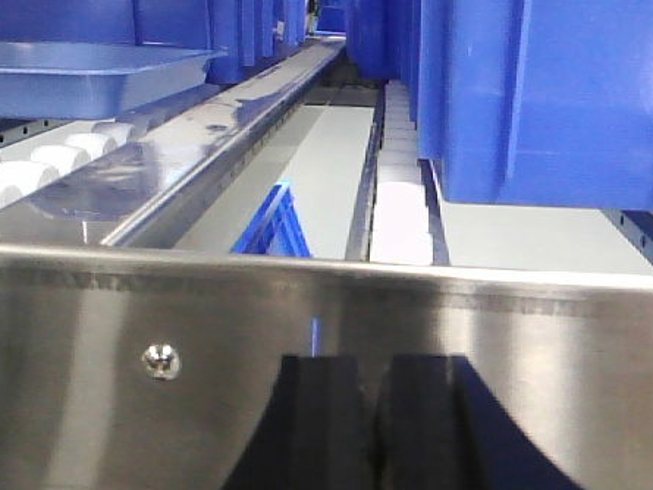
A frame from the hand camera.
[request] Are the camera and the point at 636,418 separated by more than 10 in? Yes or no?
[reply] no
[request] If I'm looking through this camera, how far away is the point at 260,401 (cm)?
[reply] 19.4 cm
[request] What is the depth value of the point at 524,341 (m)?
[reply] 0.183 m
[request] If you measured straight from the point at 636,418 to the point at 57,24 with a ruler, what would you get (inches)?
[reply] 23.1 in
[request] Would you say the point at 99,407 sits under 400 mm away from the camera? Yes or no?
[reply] yes
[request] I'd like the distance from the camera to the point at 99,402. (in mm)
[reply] 196 mm
